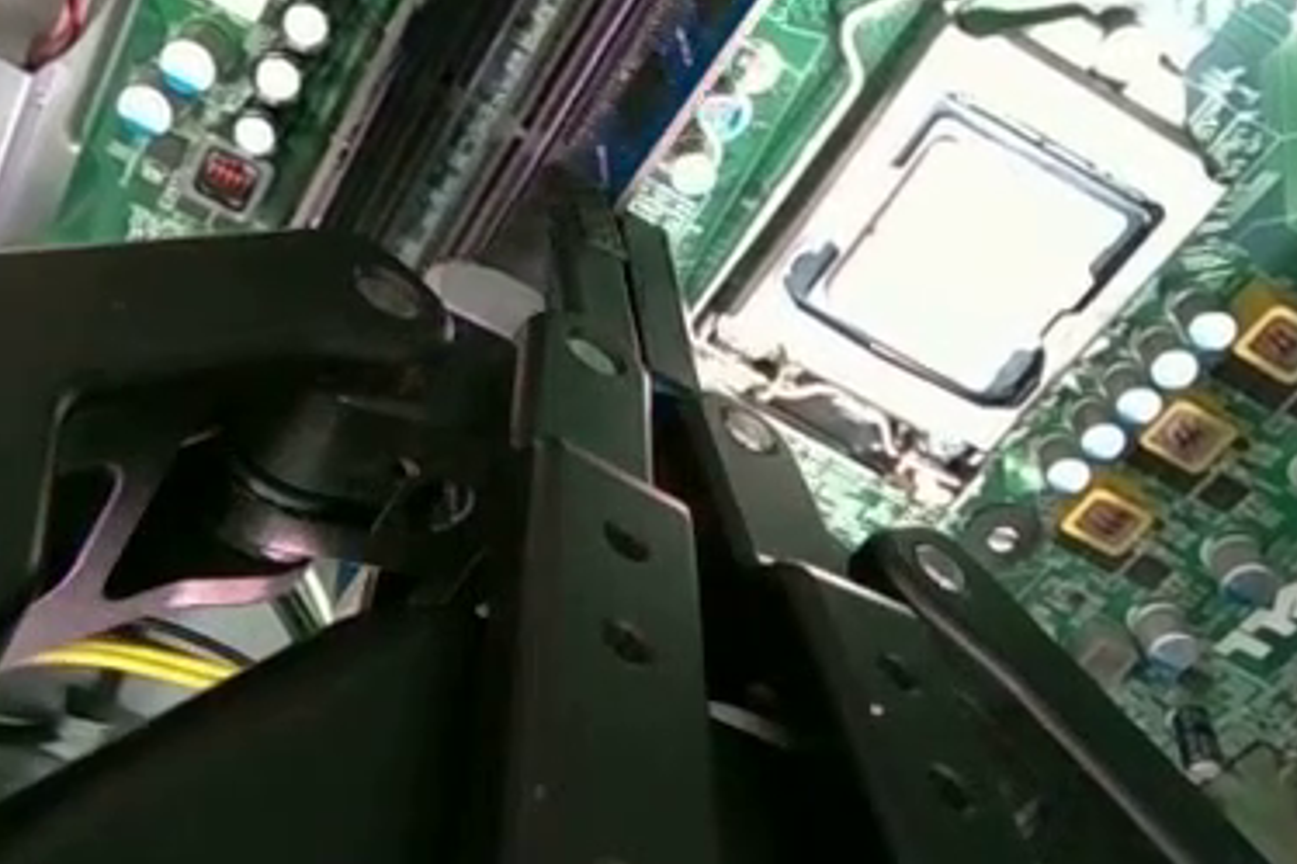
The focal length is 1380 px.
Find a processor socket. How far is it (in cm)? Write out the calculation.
Pixel: (993, 202)
Endpoints: (837, 387), (1098, 80)
Apparent span = sqrt((1098 - 837)^2 + (387 - 80)^2) = 403 px
Real span ≈ 5.5 cm
Distance = focal length * real span / apparent span = 1380 * 5.5 / 403 = 18.8 cm
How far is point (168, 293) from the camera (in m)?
0.100
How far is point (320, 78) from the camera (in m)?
0.189
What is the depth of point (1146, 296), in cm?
19.3
